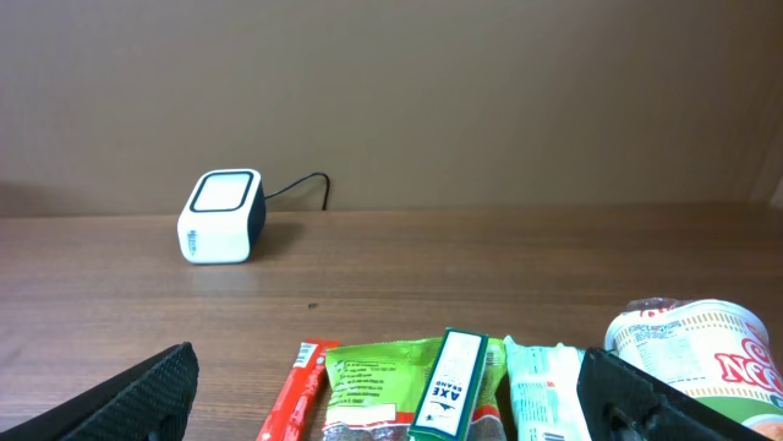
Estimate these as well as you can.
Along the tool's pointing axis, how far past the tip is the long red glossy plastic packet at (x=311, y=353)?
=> 19.1 cm
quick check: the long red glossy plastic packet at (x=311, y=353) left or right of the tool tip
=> Left
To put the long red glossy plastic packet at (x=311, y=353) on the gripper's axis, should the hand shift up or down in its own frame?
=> Down
